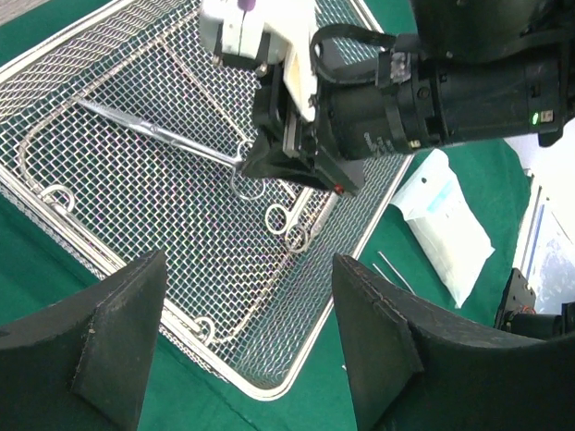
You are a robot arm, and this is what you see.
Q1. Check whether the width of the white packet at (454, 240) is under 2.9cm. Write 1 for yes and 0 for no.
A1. 0

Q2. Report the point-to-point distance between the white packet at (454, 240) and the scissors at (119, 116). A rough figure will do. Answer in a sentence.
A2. A straight line from the white packet at (454, 240) to the scissors at (119, 116) would be 38cm long.

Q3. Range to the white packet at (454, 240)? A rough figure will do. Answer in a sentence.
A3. From the viewpoint of this photo, the white packet at (454, 240) is 46cm away.

